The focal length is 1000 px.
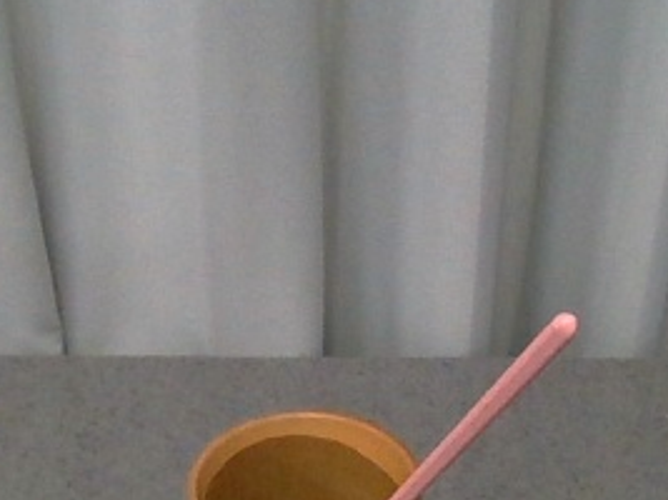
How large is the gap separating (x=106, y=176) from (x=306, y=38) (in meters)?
0.15

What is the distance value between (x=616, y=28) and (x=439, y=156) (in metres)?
0.13

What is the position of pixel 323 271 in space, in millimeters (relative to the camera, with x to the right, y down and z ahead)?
(-7, 15, 647)

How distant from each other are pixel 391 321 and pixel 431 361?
0.04 meters

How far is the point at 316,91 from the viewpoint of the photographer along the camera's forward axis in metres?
0.59

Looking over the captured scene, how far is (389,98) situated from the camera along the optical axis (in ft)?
1.99

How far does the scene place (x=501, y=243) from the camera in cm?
65.0

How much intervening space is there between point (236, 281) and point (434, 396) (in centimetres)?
14.2

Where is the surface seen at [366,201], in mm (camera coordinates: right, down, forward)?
(21, -30, 642)

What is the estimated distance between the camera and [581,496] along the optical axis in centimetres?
52.7

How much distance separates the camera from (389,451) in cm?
36.2

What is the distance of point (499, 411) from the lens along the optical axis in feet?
0.96

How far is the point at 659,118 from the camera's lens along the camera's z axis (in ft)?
1.97

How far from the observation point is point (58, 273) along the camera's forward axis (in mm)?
650

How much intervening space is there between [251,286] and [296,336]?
0.05m

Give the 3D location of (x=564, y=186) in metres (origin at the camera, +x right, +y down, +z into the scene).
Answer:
(0.149, -0.041, 0.651)

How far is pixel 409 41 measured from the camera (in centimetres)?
58.4

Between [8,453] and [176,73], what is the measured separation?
235 mm
